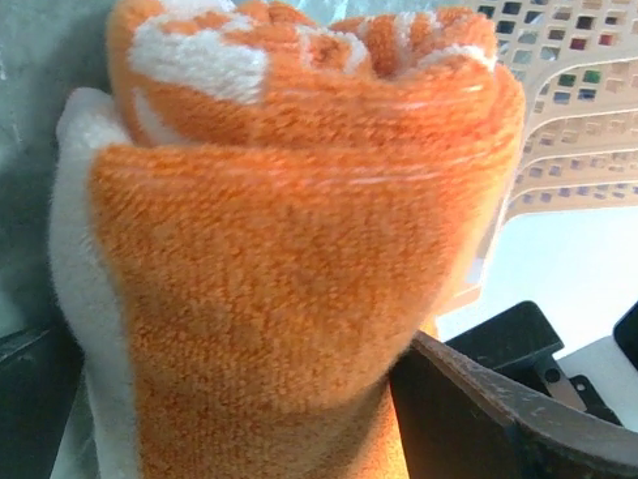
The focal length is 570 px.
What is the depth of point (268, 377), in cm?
11.5
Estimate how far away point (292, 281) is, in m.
0.105
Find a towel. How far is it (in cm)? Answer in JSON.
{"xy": [286, 167], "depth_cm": 9.8}
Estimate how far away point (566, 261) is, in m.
0.730
